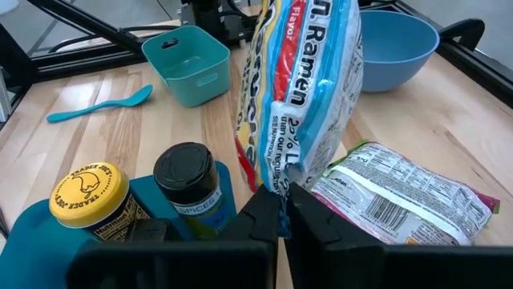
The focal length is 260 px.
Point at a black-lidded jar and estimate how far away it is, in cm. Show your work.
Pixel: (186, 176)
Edges: (173, 205), (217, 175)
Span in pixels = sqrt((217 - 173)^2 + (205 - 175)^2) = 53 px
Actual span: about 3.9 cm
Depth = focal length * actual span / span in pixels = 260 * 3.9 / 53 = 19.1 cm
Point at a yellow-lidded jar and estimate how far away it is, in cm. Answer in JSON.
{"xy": [94, 205], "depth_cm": 17.1}
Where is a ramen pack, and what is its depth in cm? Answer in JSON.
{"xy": [303, 73], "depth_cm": 8.7}
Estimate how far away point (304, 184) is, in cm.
10.0
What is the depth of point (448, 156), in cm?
29.7
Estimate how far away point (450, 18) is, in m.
2.261
